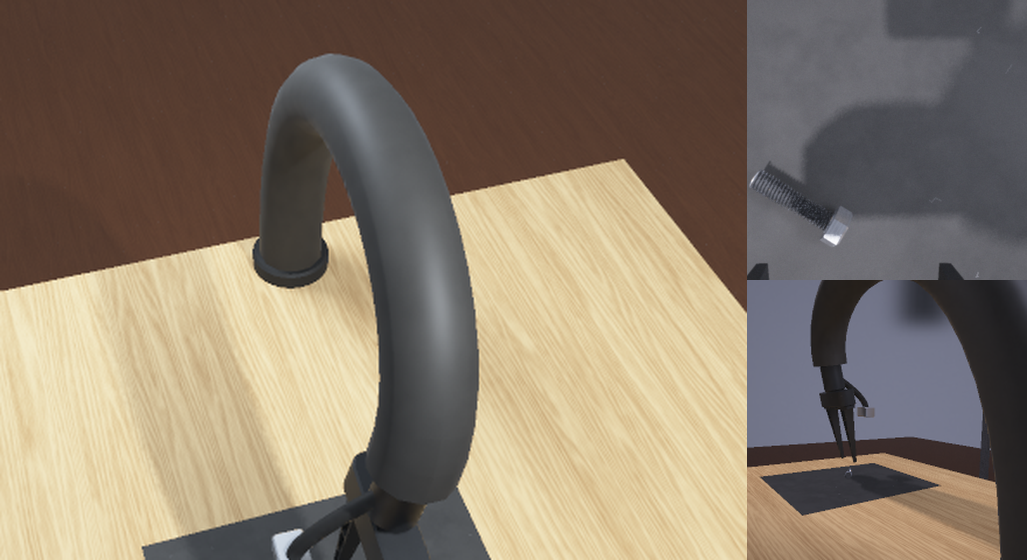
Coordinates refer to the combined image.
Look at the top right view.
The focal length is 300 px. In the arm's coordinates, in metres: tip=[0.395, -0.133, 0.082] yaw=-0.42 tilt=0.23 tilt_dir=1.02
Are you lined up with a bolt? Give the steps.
Bolt: pixel (820, 216)
Where the gripper would land: (850, 229)
Gap right in the picture ≈ -0.013 m
Gap up in the picture ≈ 0.010 m
Picture right, in the arm's axes = (cos(yaw), sin(yaw)) = (cos(-0.42), sin(-0.42)) = (0.913, -0.408)
Picture up, in the arm's axes = (-sin(yaw), cos(yaw)) = (0.408, 0.913)
Move = gap right · picture right + gap up · picture up = -0.013 · (0.913, -0.408) + 0.010 · (0.408, 0.913) = (-0.008, 0.014) m
Target = tip + move = (0.395, -0.133) + (-0.008, 0.014) = (0.387, -0.119) m
Length of the move = √((-0.008)² + 0.014²) = 0.016 m
Lined up (within 0.02 m)? 0.016 < 0.02, so yes
